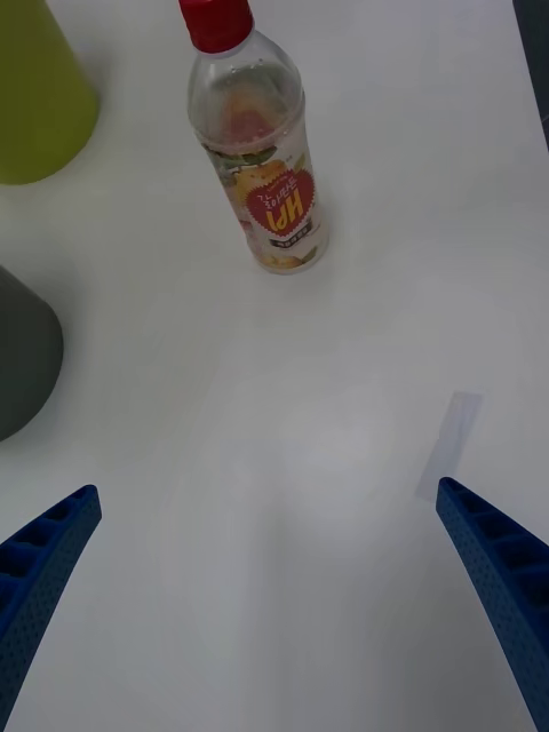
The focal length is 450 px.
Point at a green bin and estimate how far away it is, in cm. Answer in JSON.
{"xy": [37, 96], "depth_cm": 41.7}
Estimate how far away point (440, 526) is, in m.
0.307
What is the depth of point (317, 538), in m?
0.321
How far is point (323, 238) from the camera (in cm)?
36.6
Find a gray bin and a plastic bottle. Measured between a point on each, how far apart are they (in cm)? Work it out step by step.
Gray bin: pixel (20, 360), depth ≈ 36.0 cm
Plastic bottle: pixel (257, 160), depth ≈ 25.8 cm
Offset in the image plane ≈ 22.6 cm
Depth offset = 36.0 - 25.8 = 10.2 cm
Straight-line distance = √(offset in the image plane² + depth offset²) = √(22.6² + 10.2²) = 24.8 cm
